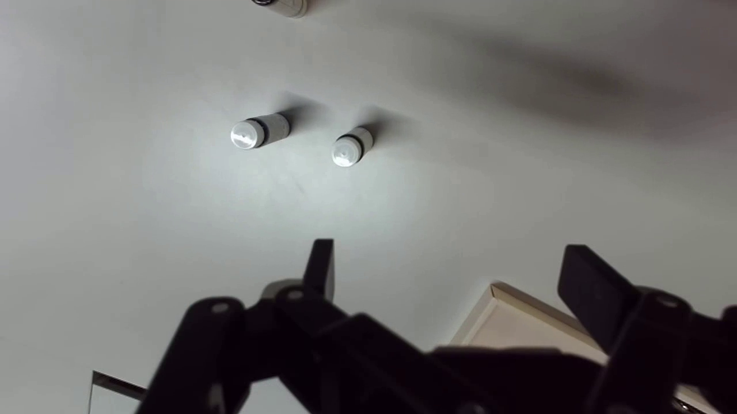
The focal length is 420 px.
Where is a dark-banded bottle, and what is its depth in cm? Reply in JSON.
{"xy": [359, 141], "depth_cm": 32.6}
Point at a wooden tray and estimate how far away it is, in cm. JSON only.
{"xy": [535, 310], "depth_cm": 39.6}
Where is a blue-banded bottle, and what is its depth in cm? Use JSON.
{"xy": [271, 129], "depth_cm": 34.1}
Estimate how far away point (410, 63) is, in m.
0.361
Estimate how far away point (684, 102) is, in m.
0.342
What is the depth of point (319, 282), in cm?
12.5
